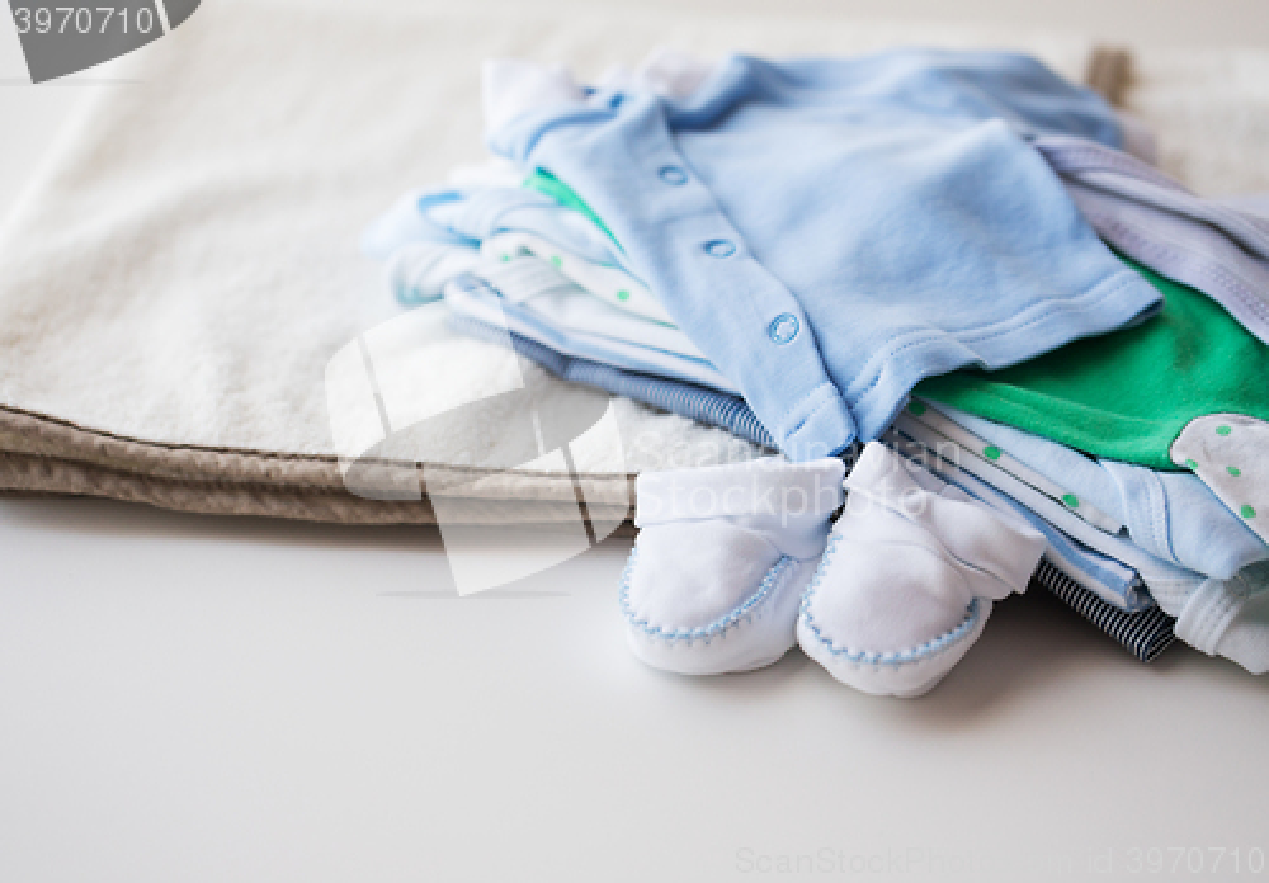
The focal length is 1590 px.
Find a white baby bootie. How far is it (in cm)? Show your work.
Location: (909, 577)
Edges: (838, 678), (968, 496)
Size in the image = √((968 − 838)² + (678 − 496)²) = 224 px
Actual size ≈ 7.1 cm
Distance = focal length × actual size / size in the image = 1590 × 7.1 / 224 = 50.4 cm
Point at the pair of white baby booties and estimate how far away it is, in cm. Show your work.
Location: (818, 569)
Edges: (625, 574), (1031, 569)
Size in the image = √((1031 − 625)² + (574 − 569)²) = 406 px
Actual size ≈ 13.0 cm
Distance = focal length × actual size / size in the image = 1590 × 13.0 / 406 = 50.9 cm
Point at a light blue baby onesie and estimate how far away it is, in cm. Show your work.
Location: (846, 224)
Edges: (491, 143), (1156, 295)
Size in the image = √((1156 − 491)² + (295 − 143)²) = 682 px
Actual size ≈ 25.8 cm
Distance = focal length × actual size / size in the image = 1590 × 25.8 / 682 = 60.1 cm
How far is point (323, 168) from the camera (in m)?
0.745
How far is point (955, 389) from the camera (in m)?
0.544
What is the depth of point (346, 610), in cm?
54.2
